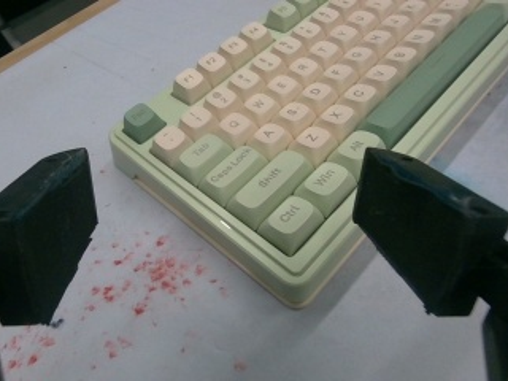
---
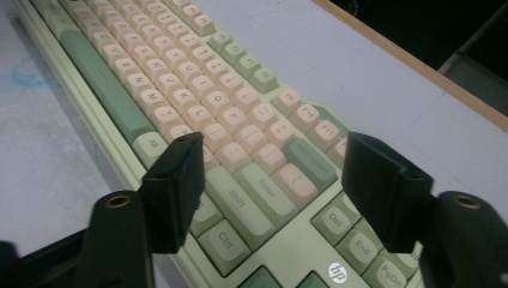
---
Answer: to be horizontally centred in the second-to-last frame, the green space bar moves left.
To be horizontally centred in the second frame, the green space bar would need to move right.
